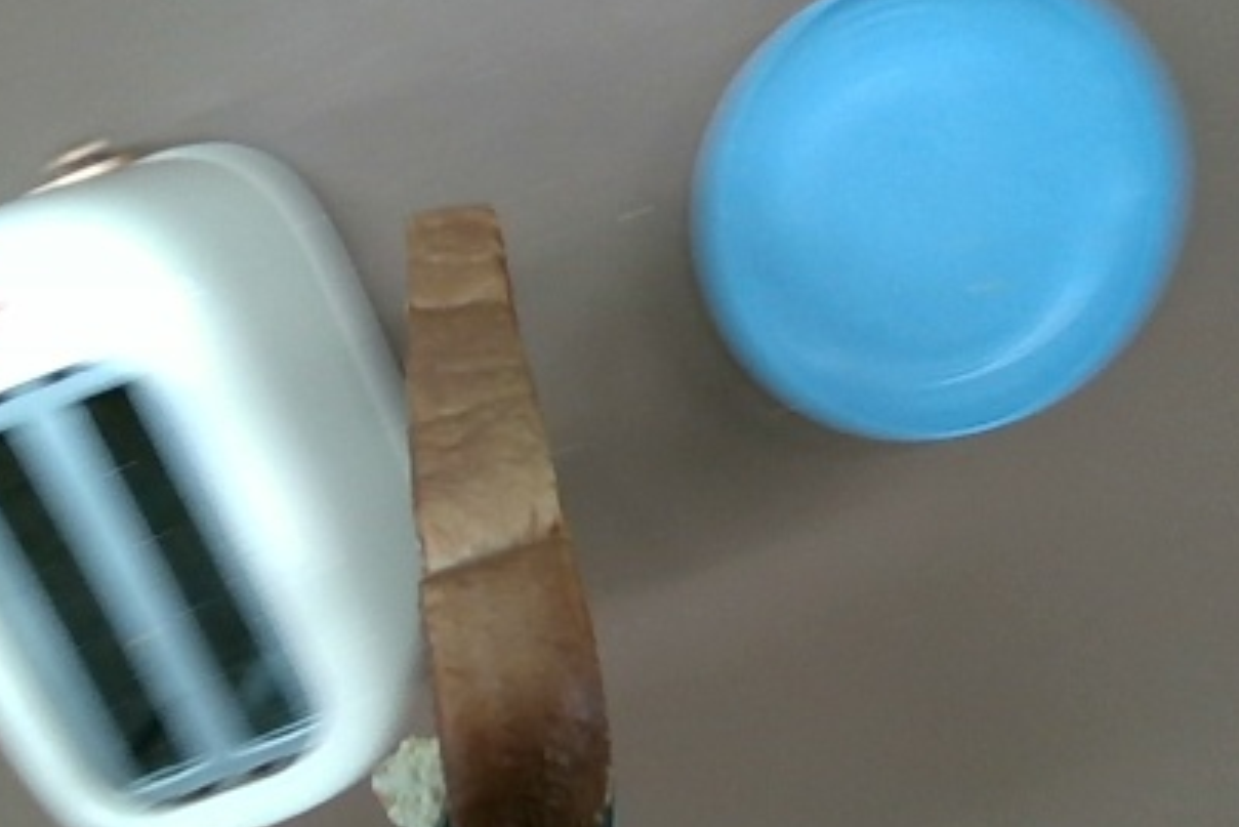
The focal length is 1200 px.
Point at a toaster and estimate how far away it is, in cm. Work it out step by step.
Position in the image: (115, 493)
Edges: (22, 197), (284, 820)
Apparent span = √((284 − 22)² + (820 − 197)²) = 676 px
Actual span ≈ 21.9 cm
Depth = focal length × actual span ÷ apparent span = 1200 × 21.9 ÷ 676 = 38.9 cm
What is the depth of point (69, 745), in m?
0.390
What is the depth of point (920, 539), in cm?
55.6
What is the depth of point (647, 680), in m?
0.571
